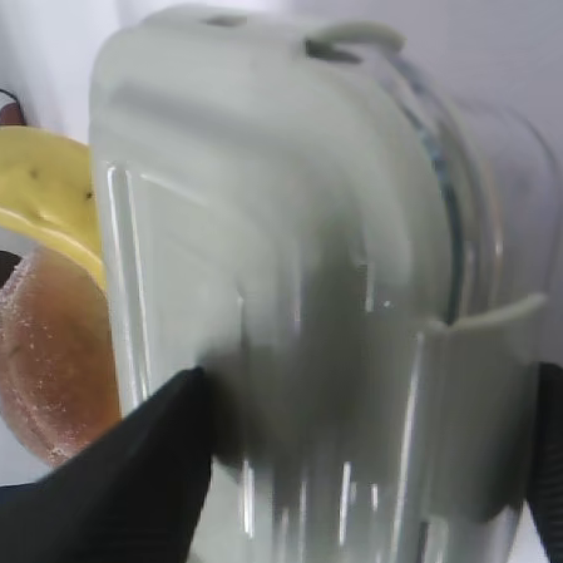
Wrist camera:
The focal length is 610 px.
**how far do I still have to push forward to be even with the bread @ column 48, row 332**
5.6 inches.

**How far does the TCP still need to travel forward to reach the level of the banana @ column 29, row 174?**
4.1 inches.

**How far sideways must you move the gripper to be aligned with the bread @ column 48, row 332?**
Left by 5.4 inches.

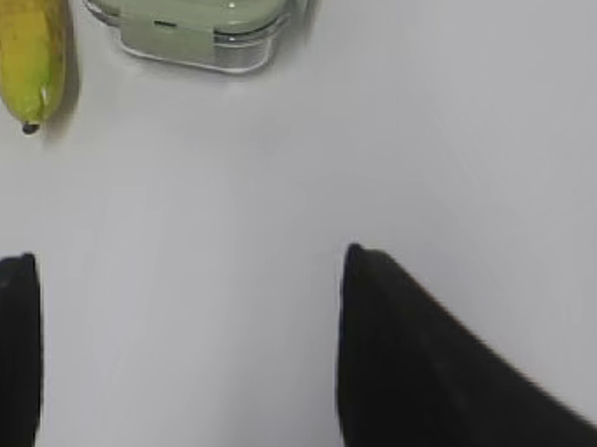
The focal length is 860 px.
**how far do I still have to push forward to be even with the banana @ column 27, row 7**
12.7 inches.

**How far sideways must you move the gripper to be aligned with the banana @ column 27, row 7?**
Left by 3.0 inches.

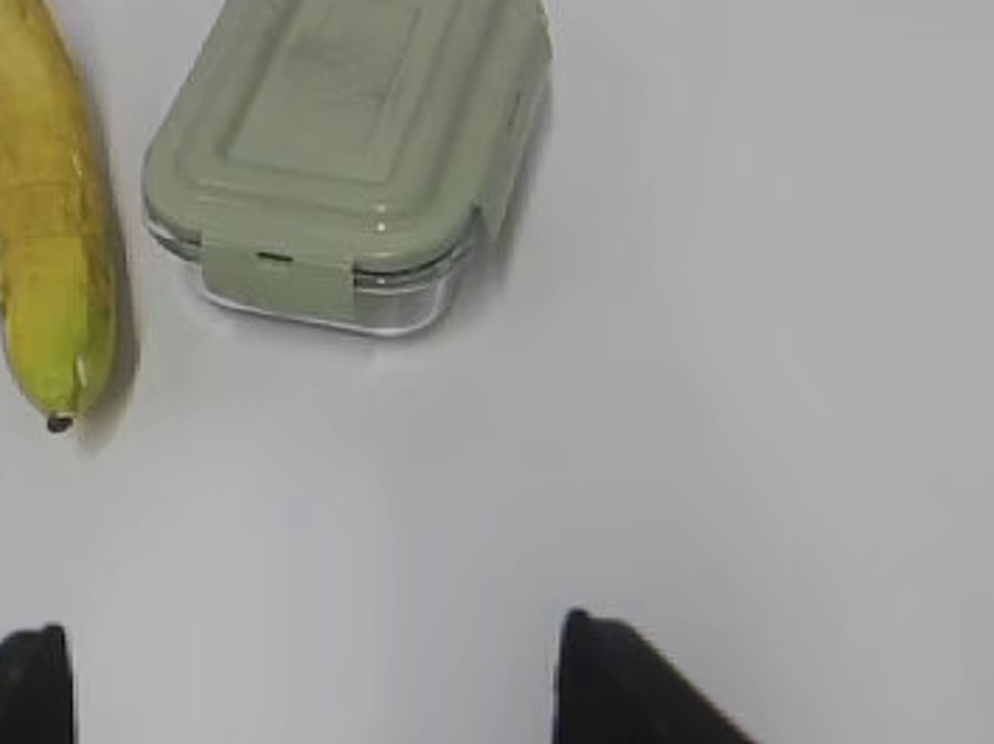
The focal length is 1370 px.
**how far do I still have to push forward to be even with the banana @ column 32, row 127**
14.4 inches.

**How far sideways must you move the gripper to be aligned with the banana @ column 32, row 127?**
Left by 3.4 inches.

